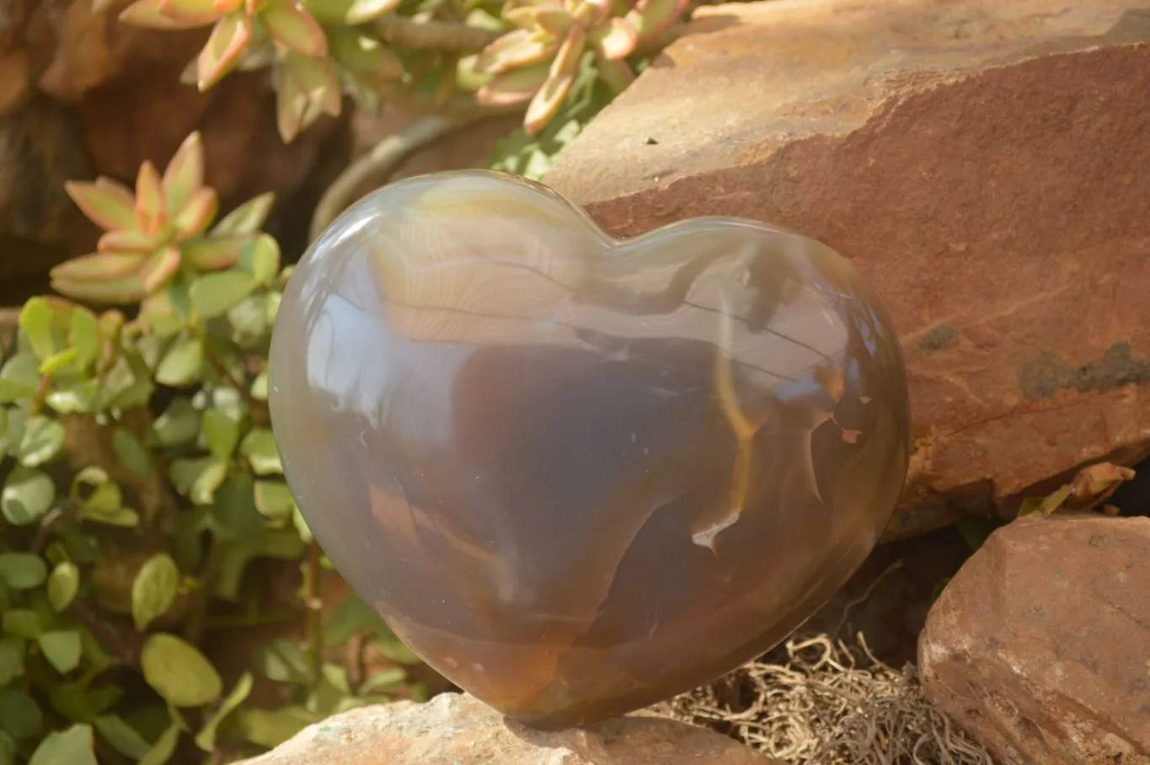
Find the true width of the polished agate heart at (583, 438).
Around 10 cm, I'd say.
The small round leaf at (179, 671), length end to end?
About 2 cm, I think.
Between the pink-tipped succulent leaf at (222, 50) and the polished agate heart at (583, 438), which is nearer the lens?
The polished agate heart is nearer.
